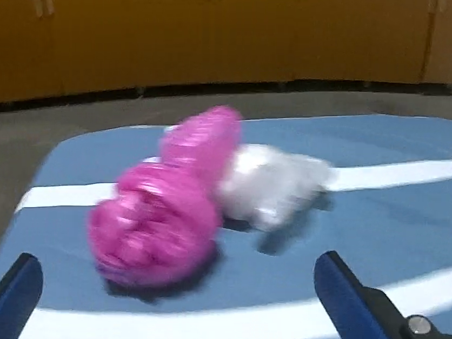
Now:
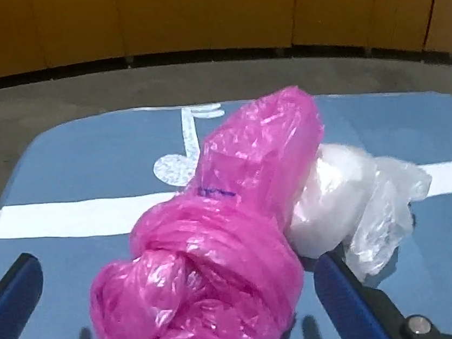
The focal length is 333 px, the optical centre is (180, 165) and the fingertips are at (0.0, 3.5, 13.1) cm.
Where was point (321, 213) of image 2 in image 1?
[240, 185]
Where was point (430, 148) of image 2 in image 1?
[363, 156]
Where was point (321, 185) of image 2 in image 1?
[241, 167]
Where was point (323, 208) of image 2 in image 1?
[241, 182]
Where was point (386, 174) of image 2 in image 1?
[296, 165]
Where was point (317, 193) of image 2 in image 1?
[237, 172]
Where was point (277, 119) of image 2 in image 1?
[212, 123]
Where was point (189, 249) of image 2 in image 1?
[142, 187]
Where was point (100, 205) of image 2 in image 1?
[101, 187]
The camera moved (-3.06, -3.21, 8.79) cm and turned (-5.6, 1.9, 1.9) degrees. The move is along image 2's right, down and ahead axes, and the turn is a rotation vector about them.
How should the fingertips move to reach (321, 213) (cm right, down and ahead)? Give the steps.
Same point in image 1: (240, 185)
Lens distortion: too large to triangulate
Depth by eye: about 14.1 cm
Right of the camera: about 6.5 cm
Down from the camera: about 2.2 cm
From the fingertips = (right, down, depth) - fingertips = (6.5, 2.2, 14.1) - (0.0, 3.5, 13.1) = (6.5, -1.3, 1.0) cm
Would closing now pinch that exact spot? no
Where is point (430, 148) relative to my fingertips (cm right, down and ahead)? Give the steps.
Same point in image 1: (363, 156)
Lens distortion: too large to triangulate
Depth by eye: about 21.9 cm
Right of the camera: about 20.7 cm
Down from the camera: about -1.4 cm
From the fingertips = (right, down, depth) - fingertips = (20.7, -1.4, 21.9) - (0.0, 3.5, 13.1) = (20.7, -4.9, 8.8) cm
Would closing now pinch that exact spot? no
